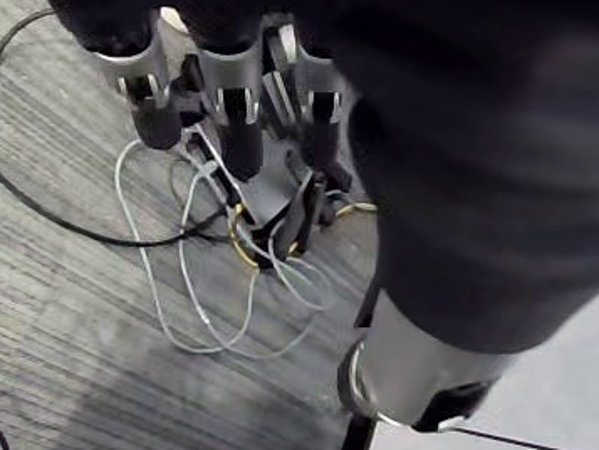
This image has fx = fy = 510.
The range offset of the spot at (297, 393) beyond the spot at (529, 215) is 701 mm.
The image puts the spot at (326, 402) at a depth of 796 mm.
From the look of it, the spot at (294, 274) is 780 mm from the camera.
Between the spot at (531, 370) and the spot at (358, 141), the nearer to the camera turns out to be the spot at (358, 141).
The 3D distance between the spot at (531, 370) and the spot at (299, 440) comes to 348 mm.
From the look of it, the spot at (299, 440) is 747 mm from the camera.
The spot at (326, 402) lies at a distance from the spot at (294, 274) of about 213 mm.
